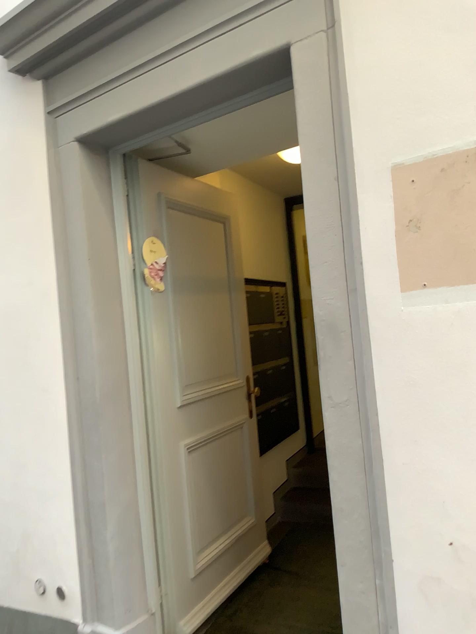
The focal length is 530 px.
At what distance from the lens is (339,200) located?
156 cm

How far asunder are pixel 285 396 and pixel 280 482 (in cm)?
67

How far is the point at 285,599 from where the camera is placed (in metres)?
2.80

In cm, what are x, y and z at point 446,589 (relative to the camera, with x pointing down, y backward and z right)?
(73, -137, 54)

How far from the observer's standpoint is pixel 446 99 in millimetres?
1327

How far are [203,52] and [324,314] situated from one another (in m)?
1.02

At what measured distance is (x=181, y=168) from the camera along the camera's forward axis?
9.27 ft

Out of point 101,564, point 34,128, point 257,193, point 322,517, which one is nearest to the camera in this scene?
point 101,564

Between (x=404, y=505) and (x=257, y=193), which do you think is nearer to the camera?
(x=404, y=505)

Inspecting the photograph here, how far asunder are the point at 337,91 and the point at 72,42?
4.00 feet

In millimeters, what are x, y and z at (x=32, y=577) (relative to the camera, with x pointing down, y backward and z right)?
(1262, -2494, -966)

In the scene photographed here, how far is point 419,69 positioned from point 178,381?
5.83 feet

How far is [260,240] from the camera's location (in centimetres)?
432

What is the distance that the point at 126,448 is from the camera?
7.62 ft

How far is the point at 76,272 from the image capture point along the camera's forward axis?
2.28 meters

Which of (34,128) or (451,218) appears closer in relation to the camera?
(451,218)

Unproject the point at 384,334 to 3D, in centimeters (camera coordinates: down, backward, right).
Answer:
(7, -146, 41)

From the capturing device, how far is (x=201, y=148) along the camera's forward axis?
2.66m

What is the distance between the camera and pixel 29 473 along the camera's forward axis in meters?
2.48

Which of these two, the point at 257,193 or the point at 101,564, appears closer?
the point at 101,564

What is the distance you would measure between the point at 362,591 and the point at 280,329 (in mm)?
2829

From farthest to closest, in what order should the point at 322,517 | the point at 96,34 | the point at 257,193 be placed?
1. the point at 257,193
2. the point at 322,517
3. the point at 96,34

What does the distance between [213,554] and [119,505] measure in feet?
2.53
